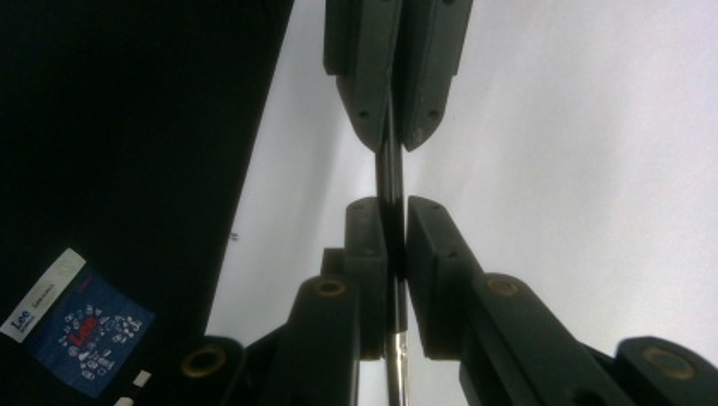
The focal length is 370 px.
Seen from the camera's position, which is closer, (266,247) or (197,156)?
(266,247)

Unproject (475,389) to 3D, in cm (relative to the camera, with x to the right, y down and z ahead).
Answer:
(2.1, 3.3, 6.6)

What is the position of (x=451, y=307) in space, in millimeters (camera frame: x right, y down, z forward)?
(18, 21, 73)

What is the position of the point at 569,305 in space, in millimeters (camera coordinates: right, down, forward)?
(96, 47, 168)

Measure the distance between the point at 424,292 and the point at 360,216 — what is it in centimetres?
2.3

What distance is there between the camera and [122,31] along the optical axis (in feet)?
0.53

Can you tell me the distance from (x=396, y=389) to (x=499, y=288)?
46mm

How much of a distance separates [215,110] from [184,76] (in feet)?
0.07

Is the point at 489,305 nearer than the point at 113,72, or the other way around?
the point at 489,305

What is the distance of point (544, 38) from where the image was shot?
0.16 m

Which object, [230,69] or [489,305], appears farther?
[230,69]

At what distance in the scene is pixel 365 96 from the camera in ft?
0.25

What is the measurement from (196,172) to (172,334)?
0.08 m

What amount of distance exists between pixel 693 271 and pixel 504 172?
10.8 cm

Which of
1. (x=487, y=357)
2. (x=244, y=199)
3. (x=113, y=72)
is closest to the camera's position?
(x=487, y=357)

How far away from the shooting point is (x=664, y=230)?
0.571 feet

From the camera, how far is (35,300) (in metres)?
0.18

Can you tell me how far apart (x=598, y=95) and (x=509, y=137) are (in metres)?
0.05

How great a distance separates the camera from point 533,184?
6.43 inches

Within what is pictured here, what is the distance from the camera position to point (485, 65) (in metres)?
0.16

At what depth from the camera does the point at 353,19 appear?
0.07m

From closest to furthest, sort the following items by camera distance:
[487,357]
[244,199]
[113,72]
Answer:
[487,357]
[244,199]
[113,72]

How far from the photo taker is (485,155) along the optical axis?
0.16 m
